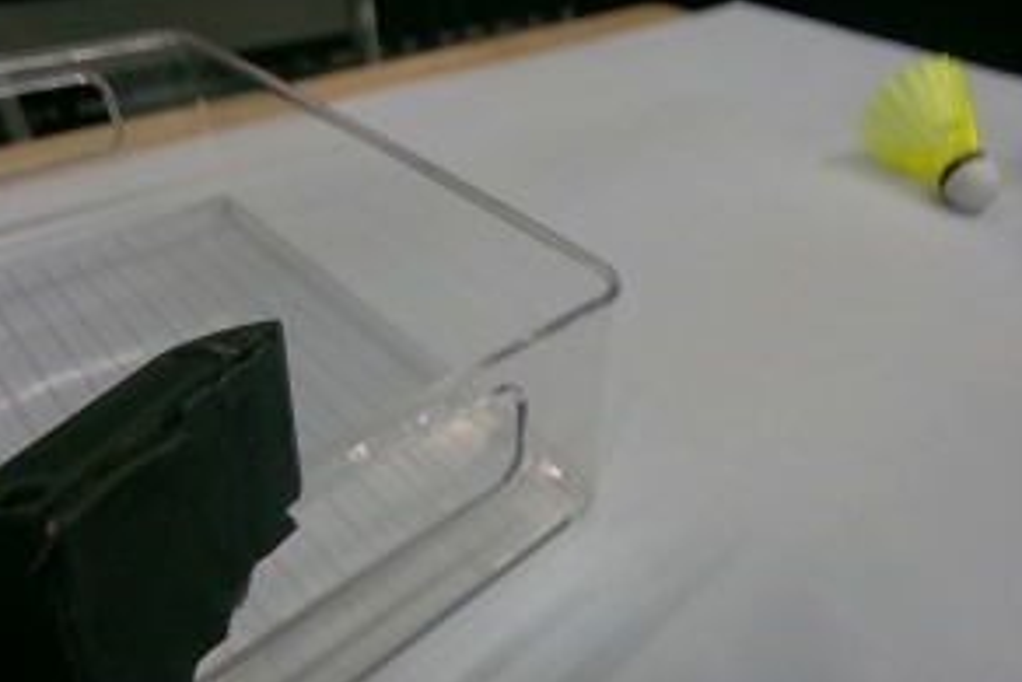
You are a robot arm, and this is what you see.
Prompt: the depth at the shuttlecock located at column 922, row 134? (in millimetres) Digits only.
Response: 404

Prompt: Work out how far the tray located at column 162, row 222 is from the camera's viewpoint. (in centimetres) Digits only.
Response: 33.8

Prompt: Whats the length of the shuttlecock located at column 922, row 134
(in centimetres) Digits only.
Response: 7.5

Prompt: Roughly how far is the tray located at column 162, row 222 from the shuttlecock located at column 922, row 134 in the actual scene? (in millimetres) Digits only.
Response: 378

